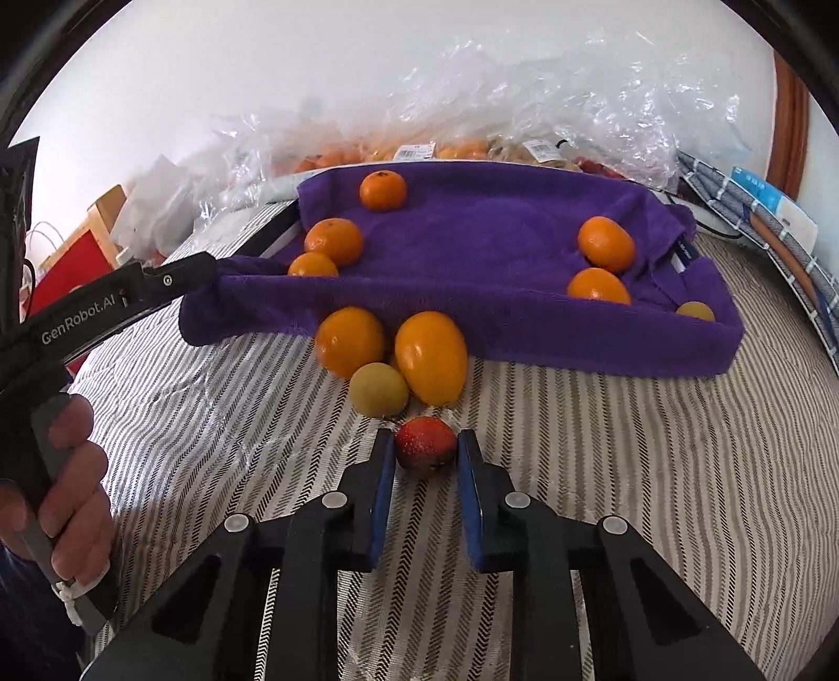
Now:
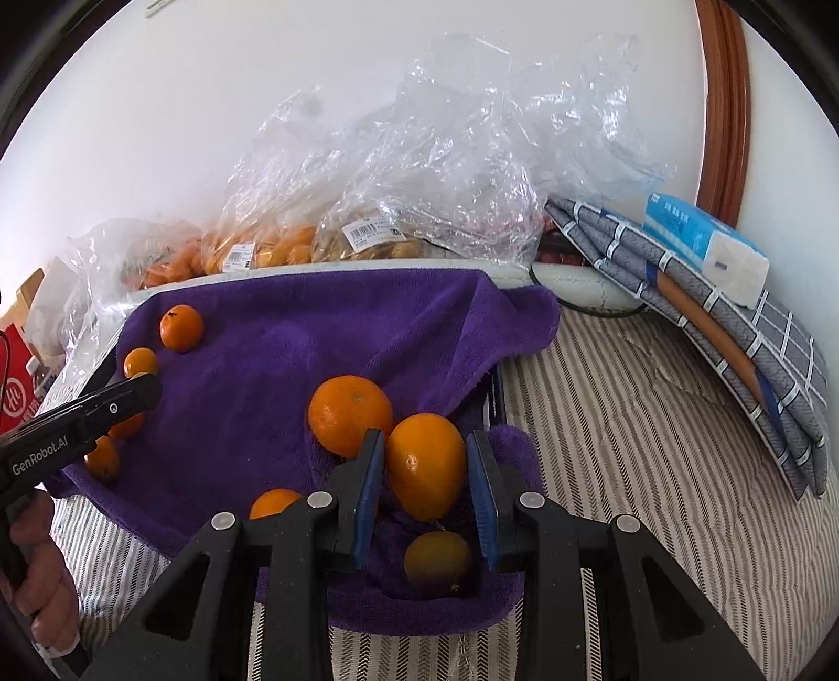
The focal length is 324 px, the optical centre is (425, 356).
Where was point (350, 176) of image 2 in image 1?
[514, 107]
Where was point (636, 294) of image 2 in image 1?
[735, 226]
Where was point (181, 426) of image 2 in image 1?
[416, 255]
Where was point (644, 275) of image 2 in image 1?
[741, 213]
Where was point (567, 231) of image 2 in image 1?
[687, 177]
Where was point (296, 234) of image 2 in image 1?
[475, 142]
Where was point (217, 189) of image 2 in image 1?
[372, 101]
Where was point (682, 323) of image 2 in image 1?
[766, 247]
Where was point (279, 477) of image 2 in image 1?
[551, 284]
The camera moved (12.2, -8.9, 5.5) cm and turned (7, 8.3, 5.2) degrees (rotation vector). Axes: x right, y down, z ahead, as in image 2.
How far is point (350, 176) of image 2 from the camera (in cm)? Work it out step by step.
In image 1: (514, 107)
Lens distortion: too large to triangulate
Estimated depth ~ 30.4 cm
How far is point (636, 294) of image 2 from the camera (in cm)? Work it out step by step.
In image 1: (735, 226)
Lens distortion: too large to triangulate
Estimated depth ~ 20.4 cm
